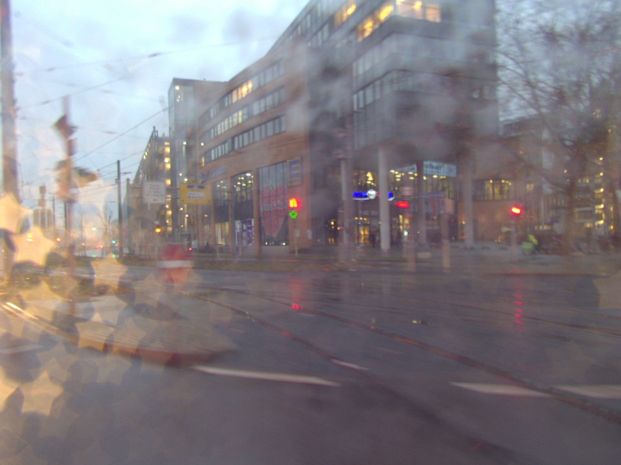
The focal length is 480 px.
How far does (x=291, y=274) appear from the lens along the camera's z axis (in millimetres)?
22604

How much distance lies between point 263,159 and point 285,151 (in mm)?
4628

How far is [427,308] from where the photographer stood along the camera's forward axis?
10.8 m

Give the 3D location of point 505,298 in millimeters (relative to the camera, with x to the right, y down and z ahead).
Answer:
(4792, 1598, 12140)

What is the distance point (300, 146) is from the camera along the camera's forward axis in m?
52.4

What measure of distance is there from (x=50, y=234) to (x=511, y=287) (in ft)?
71.4

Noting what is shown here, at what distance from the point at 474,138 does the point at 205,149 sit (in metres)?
48.3

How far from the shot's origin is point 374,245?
1961 inches

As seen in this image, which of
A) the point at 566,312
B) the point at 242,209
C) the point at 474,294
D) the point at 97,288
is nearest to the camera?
the point at 566,312

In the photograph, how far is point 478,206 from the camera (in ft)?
247

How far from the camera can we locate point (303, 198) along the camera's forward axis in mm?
52143

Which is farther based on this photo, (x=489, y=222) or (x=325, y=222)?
(x=489, y=222)

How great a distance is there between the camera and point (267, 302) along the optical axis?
12.5 meters

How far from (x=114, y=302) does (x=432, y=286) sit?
9.74 m

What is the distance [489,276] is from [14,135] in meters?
17.4

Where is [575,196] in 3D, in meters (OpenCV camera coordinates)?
(17.88, -2.36, 33.71)

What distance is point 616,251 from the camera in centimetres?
3055

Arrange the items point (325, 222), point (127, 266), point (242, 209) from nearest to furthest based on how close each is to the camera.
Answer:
point (127, 266), point (242, 209), point (325, 222)

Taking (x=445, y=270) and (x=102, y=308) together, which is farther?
(x=445, y=270)

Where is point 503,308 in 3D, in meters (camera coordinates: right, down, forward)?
(4.10, 1.58, 10.48)

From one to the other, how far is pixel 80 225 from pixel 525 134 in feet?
162

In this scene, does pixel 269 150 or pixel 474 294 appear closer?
pixel 474 294

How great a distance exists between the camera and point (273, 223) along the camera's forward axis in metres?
57.1
